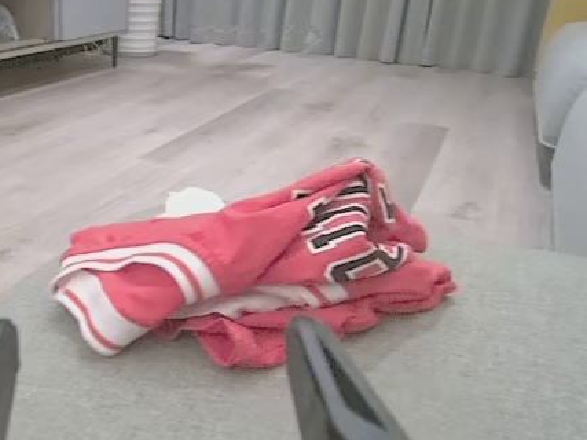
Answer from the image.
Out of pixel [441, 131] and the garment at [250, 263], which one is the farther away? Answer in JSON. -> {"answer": "pixel [441, 131]"}
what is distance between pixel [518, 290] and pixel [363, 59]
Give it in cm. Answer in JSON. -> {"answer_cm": 353}
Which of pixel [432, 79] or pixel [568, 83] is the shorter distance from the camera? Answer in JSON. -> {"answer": "pixel [568, 83]"}
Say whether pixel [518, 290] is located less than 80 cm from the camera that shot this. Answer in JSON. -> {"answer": true}
